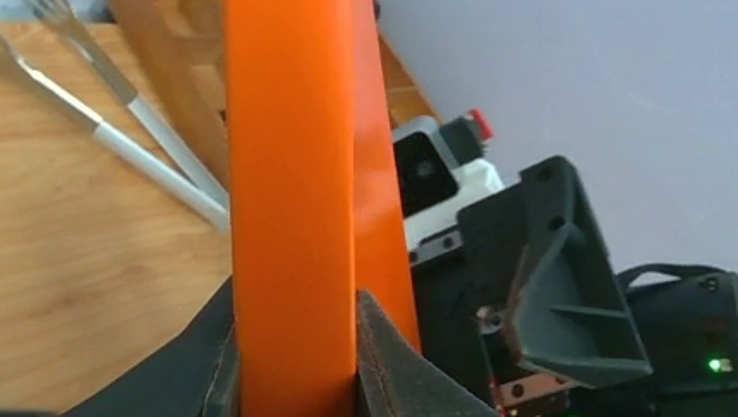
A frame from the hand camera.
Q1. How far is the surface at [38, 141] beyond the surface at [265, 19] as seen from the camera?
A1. About 467 mm.

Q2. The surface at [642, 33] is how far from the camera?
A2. About 785 mm.

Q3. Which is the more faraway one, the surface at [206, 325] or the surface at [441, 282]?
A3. The surface at [441, 282].

